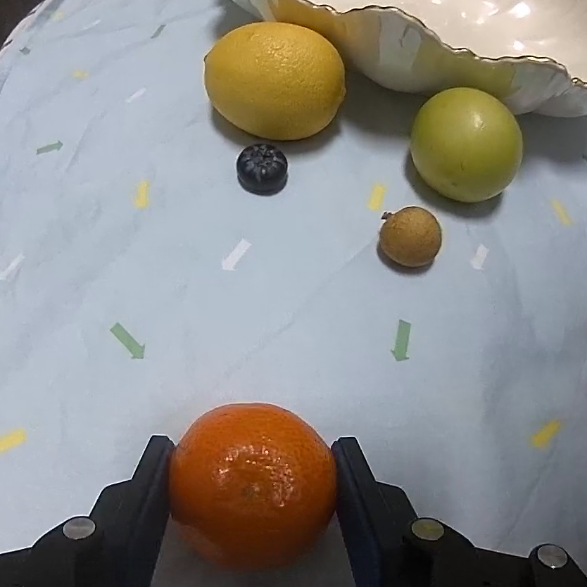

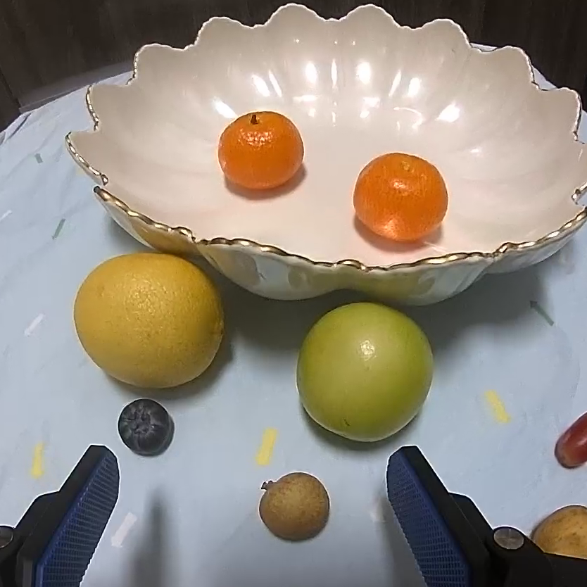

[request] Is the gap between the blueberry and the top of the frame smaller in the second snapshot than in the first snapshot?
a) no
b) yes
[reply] a
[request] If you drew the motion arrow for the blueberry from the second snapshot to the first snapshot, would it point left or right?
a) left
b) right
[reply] b
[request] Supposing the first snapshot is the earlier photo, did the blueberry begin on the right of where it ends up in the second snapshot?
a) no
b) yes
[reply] b
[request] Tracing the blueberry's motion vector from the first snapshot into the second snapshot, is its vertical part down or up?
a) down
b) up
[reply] a
